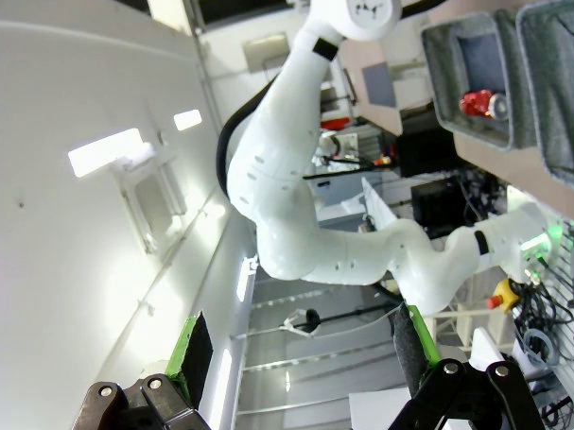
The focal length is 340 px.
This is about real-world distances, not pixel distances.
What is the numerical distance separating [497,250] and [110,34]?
133.93 inches

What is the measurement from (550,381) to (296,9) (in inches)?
220.07

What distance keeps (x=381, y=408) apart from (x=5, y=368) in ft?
5.133

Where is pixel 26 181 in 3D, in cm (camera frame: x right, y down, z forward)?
(-139.7, -19.1, 147.7)

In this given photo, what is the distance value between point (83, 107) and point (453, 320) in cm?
315.7

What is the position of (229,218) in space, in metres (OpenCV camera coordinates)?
(-0.820, 0.052, 4.882)

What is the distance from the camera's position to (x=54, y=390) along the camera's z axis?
126.3 cm

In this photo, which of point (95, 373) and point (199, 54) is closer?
point (95, 373)

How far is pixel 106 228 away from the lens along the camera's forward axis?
212.9cm

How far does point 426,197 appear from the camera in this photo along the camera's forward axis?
270.5 centimetres

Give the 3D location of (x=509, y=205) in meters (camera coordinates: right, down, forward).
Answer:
(0.608, -0.031, 0.812)

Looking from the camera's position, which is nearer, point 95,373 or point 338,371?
point 95,373

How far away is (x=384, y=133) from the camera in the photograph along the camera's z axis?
6.476 feet

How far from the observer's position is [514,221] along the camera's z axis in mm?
691

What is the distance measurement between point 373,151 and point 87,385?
2182mm

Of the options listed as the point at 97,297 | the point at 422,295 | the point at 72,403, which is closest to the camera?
the point at 422,295

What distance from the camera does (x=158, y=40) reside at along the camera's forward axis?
3797mm

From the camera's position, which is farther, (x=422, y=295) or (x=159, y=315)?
(x=159, y=315)

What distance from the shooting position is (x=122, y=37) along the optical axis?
2.874 metres

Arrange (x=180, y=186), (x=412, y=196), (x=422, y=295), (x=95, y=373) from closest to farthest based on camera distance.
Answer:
(x=422, y=295)
(x=95, y=373)
(x=412, y=196)
(x=180, y=186)

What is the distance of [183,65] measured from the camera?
15.026 ft

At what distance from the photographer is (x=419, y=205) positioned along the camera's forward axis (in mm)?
2730

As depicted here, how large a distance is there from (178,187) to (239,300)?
5.347ft
